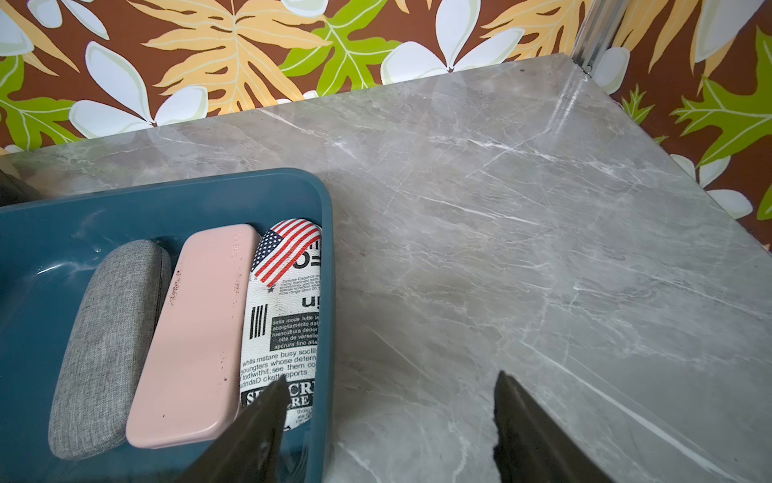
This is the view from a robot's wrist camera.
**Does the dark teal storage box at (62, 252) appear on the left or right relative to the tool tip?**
Left

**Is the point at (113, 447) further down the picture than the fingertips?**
Yes

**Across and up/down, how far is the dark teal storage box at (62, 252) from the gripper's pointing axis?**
13.2 inches left, 1.8 inches down

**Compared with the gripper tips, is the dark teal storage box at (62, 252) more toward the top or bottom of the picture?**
Top

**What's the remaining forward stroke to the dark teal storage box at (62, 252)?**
7.1 inches

